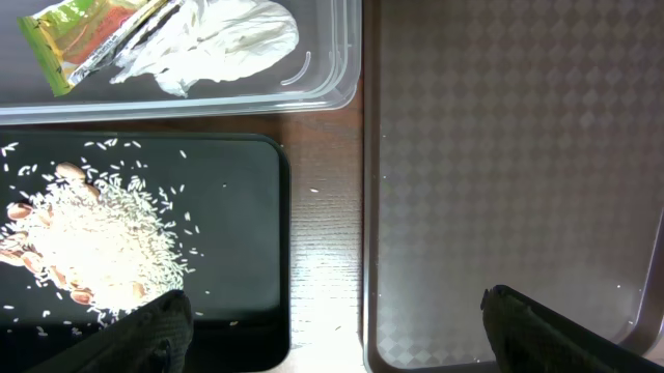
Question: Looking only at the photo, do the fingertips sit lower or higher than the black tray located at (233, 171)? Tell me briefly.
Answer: In the photo, the fingertips appear lower than the black tray located at (233, 171).

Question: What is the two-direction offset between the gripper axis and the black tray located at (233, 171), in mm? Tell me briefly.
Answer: It's 77 mm left and 32 mm down.

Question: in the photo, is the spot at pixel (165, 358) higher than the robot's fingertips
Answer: No.

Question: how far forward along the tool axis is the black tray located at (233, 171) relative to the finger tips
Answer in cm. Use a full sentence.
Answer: The black tray located at (233, 171) lies ahead of the gripper tips, along the gripper axis, by 17 cm.

